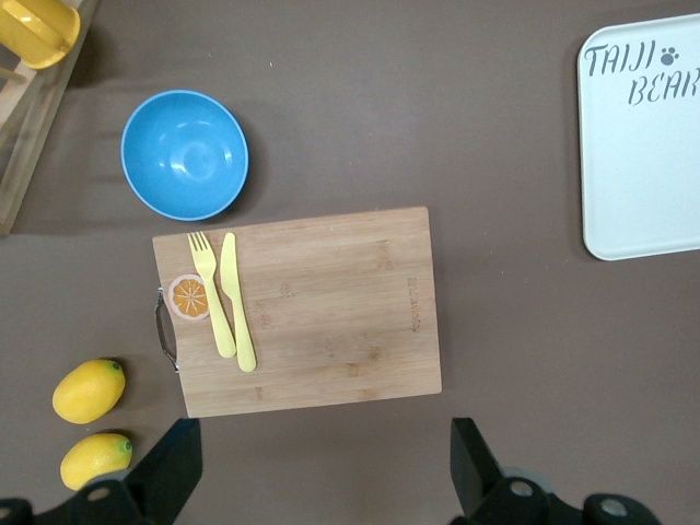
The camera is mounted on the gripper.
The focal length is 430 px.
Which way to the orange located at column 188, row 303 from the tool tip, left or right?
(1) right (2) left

2

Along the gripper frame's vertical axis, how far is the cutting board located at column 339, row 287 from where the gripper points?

8 millimetres up

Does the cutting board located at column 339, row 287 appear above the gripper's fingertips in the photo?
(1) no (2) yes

2

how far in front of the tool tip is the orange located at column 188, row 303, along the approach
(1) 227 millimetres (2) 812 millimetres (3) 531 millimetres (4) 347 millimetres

4

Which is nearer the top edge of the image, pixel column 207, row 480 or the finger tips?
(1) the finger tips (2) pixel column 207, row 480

1

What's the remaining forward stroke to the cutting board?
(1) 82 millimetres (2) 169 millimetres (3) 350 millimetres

3

